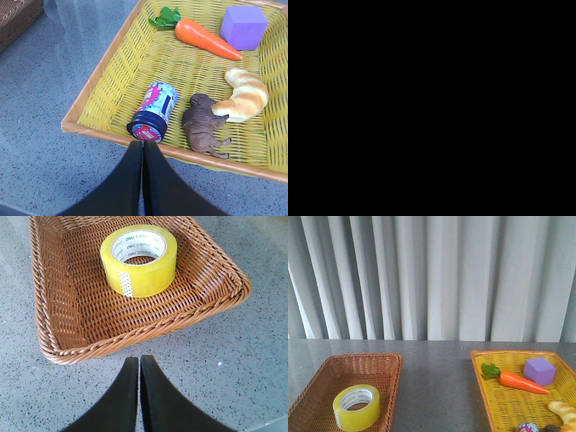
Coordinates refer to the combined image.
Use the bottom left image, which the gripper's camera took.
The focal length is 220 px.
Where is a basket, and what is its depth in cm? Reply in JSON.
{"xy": [148, 330], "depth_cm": 22.6}
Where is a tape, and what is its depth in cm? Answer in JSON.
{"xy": [138, 259], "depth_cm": 37.5}
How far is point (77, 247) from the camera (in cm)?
40.4
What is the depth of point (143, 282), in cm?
29.6
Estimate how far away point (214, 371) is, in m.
0.266
